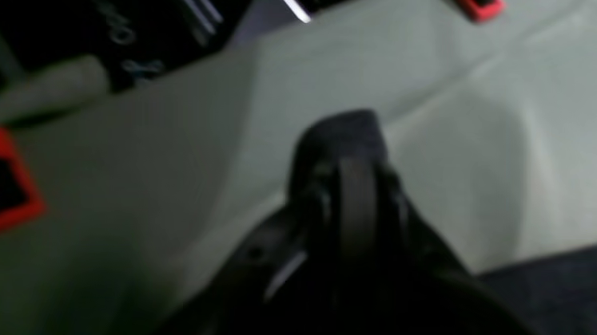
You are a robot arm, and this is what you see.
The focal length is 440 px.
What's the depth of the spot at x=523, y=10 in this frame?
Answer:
About 35.4 cm
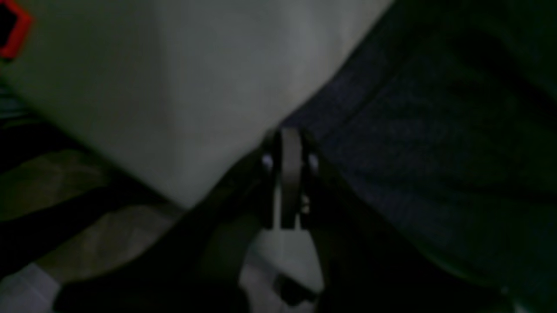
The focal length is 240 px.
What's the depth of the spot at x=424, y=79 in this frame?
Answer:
About 12.0 cm
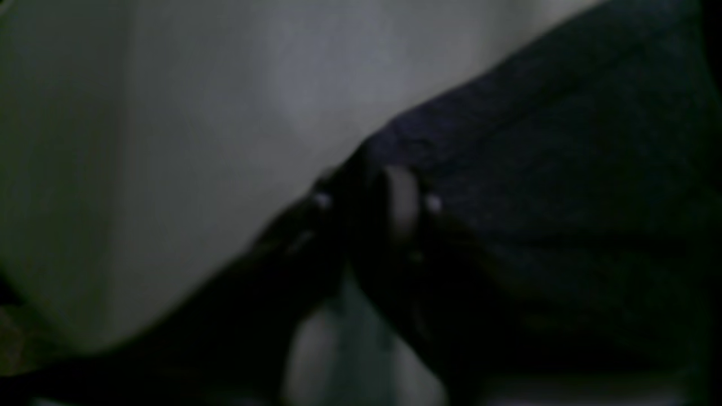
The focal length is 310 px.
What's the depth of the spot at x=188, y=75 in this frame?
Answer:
About 12.5 cm
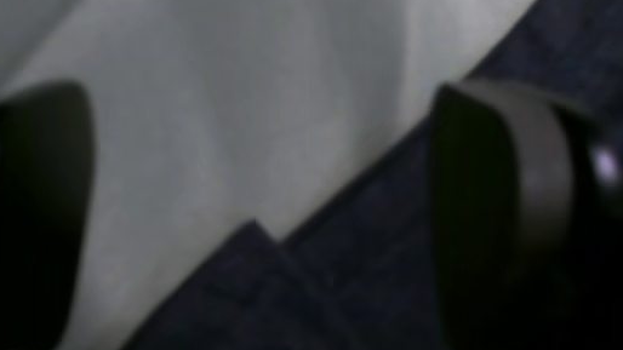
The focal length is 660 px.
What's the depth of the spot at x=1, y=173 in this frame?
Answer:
About 7.9 cm
